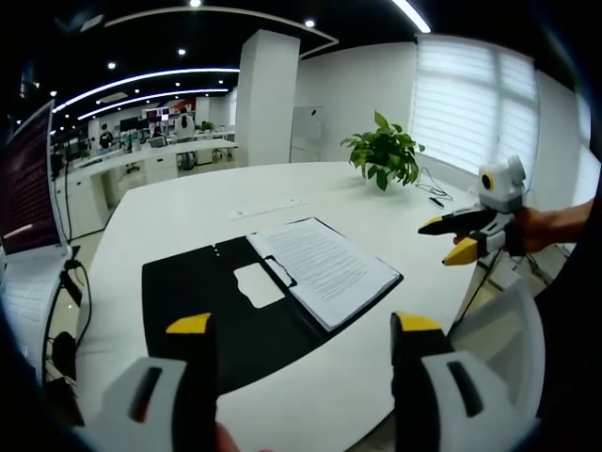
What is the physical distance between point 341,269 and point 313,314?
12.4 centimetres

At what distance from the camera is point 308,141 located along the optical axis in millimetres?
3465

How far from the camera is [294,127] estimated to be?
11.466ft

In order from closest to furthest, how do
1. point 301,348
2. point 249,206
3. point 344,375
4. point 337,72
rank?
point 344,375 < point 301,348 < point 249,206 < point 337,72

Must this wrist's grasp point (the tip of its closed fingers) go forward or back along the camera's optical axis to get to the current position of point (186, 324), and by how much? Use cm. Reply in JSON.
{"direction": "back", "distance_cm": 3.6}

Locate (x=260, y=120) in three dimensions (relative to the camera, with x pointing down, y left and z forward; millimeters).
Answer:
(-1537, 625, 2544)

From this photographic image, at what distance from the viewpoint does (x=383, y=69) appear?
197.9cm

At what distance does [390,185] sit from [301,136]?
2830 mm

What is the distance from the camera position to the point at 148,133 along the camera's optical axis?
3.373 m

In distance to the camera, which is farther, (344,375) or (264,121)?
(264,121)

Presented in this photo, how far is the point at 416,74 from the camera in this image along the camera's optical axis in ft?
5.478

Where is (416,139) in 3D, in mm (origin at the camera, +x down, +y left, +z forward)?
(-1085, -1425, 2036)

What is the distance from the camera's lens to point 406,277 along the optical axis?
1.274ft

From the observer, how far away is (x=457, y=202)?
1.002 metres

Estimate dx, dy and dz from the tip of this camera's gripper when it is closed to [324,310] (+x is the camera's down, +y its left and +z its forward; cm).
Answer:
(7.7, -3.0, 18.2)

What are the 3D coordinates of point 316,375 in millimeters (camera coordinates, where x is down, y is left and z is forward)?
(197, -18, 207)

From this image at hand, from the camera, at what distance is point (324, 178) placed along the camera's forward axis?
1.021 meters

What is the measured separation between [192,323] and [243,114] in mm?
3148

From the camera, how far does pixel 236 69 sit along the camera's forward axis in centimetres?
385.7

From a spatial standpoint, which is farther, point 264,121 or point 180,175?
point 180,175

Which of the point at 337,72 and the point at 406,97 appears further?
the point at 337,72

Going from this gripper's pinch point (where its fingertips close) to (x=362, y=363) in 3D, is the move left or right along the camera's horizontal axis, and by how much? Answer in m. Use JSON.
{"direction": "right", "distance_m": 0.081}

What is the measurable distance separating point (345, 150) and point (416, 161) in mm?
1160

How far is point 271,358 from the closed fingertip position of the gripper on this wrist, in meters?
0.170

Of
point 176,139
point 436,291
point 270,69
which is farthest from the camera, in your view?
point 176,139

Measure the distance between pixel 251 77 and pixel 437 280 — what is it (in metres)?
3.042

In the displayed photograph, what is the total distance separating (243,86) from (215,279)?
3134 mm
